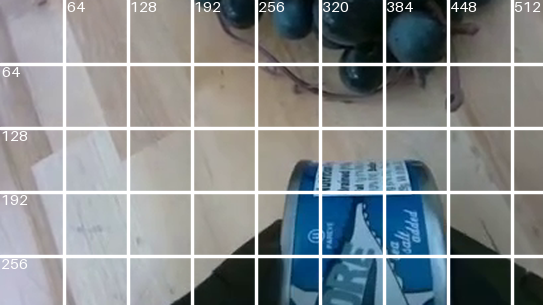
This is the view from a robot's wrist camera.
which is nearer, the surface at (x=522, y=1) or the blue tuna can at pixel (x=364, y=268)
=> The blue tuna can at pixel (x=364, y=268), I think.
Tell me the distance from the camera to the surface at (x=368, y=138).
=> Maybe 0.163 metres.
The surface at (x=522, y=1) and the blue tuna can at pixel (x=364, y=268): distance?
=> The distance is about 0.133 metres.
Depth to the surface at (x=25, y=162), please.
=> Maybe 0.214 metres.
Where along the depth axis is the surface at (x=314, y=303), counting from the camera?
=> Depth: 0.076 metres.
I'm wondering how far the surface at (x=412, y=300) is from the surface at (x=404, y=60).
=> Best guess: 0.080 metres.
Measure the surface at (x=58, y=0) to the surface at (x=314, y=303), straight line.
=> It's about 0.210 metres.
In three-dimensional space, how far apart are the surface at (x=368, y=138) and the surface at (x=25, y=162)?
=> About 0.161 metres.
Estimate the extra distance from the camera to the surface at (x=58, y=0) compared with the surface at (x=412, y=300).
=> Roughly 0.150 metres farther from the camera.
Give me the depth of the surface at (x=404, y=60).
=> About 0.130 metres.
